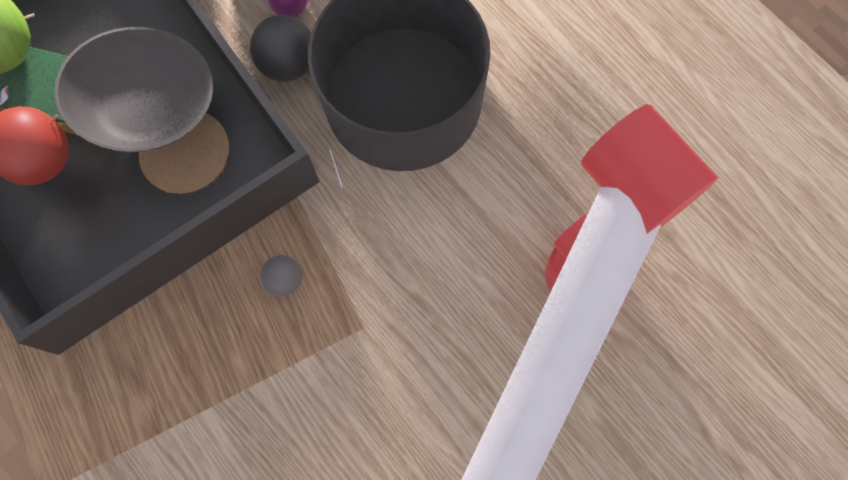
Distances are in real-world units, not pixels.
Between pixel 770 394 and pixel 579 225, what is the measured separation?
0.844 ft

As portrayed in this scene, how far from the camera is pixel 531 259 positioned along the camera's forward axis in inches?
29.92

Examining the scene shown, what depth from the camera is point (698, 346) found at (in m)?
0.733

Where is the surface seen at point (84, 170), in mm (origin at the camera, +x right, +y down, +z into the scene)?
(-346, -71, 791)

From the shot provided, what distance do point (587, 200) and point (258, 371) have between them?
1.189 feet

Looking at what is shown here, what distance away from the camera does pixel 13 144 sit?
0.689 meters

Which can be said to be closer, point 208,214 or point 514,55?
point 208,214

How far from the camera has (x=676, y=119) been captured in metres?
0.799

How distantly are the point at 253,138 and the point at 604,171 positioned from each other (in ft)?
1.490

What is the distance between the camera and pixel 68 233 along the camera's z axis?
0.772m

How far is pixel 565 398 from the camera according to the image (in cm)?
46.0

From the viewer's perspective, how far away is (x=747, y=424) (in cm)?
71.3

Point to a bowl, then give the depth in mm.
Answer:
(133, 89), 782 mm

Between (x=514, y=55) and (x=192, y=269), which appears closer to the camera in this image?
(x=192, y=269)

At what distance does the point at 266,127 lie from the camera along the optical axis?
0.801 metres

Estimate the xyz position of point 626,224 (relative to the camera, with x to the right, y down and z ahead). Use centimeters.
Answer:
(11.5, -0.9, 44.1)

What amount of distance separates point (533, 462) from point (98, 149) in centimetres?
56.7

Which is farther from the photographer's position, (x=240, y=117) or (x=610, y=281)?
(x=240, y=117)
